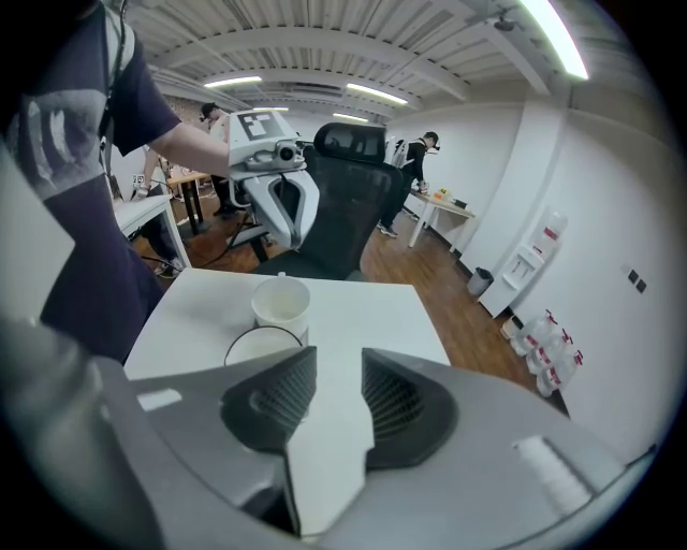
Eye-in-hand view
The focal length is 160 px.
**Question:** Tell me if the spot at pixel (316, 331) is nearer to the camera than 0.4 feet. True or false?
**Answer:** false

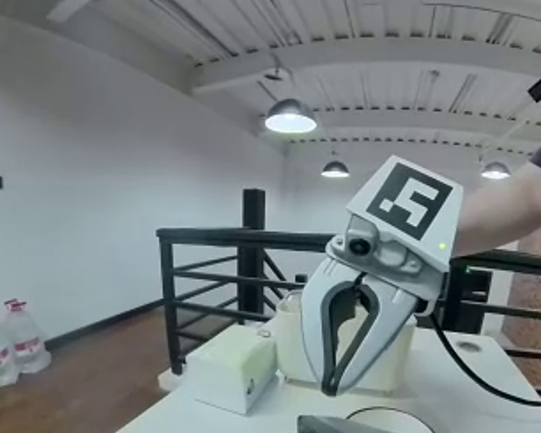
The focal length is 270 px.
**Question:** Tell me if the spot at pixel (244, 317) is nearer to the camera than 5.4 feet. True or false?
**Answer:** true

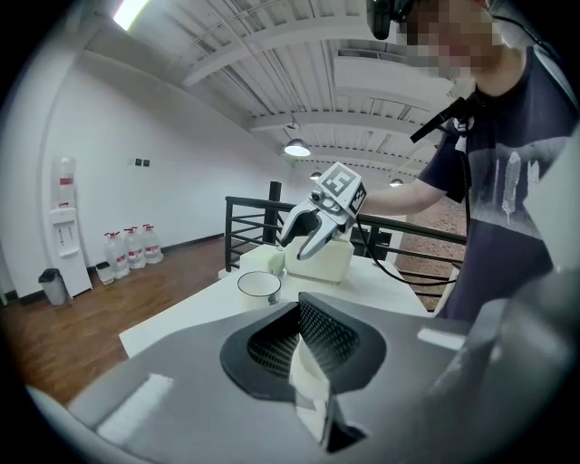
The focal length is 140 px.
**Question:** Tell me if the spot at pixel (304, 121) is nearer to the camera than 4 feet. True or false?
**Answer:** false

